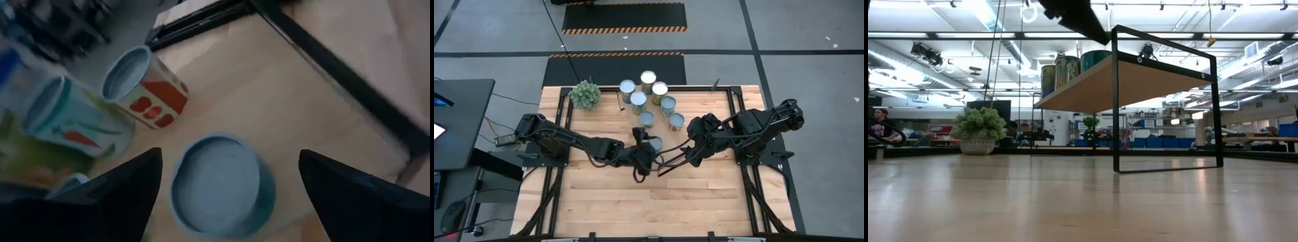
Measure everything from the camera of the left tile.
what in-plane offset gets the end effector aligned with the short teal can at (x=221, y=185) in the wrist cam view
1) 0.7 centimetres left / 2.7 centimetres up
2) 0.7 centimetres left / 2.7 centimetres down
2) 0.7 centimetres left / 2.7 centimetres down
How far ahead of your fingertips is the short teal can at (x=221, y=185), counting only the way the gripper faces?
1.7 centimetres.
